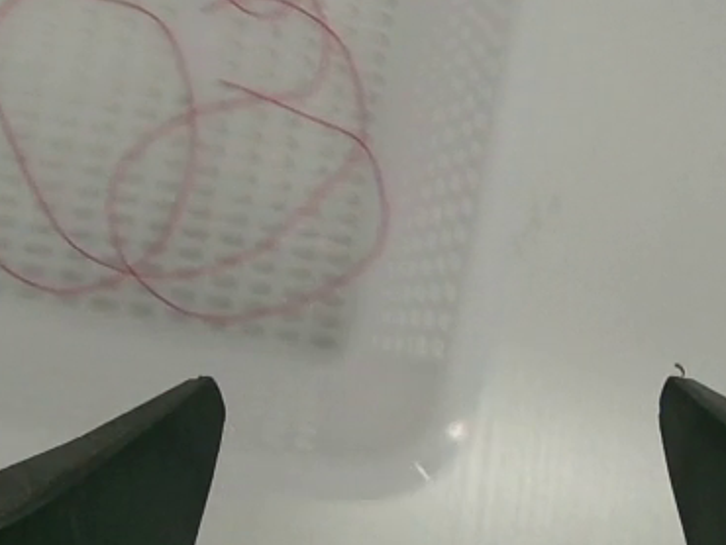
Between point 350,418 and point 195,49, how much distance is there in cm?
18.1

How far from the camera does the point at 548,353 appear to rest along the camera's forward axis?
1.182 feet

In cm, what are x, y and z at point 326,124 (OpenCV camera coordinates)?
(-1.6, -6.7, 35.9)

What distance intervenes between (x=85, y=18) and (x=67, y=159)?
0.064 meters

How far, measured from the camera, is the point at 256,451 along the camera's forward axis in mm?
252

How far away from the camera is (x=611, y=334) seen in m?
0.363

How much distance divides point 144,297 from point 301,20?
144 mm

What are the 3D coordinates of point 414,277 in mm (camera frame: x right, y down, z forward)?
(21, 2, 307)

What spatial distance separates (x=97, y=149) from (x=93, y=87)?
2.8cm

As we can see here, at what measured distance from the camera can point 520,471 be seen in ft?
1.161

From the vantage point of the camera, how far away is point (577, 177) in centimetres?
37.0

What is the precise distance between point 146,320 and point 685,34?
0.297m

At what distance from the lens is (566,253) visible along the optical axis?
14.40 inches

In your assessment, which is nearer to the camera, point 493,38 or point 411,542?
point 493,38

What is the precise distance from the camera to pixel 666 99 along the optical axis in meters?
0.376

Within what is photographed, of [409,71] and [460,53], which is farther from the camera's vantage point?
[409,71]

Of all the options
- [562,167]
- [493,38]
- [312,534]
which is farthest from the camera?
[562,167]

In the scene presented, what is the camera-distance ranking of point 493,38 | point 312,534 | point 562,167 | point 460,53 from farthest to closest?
point 562,167 → point 312,534 → point 460,53 → point 493,38

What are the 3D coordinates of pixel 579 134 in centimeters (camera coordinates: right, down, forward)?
(10.7, -6.8, 37.2)

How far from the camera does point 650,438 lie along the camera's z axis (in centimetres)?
35.8

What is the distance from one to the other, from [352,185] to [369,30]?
0.073m

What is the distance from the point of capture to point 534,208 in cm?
36.7
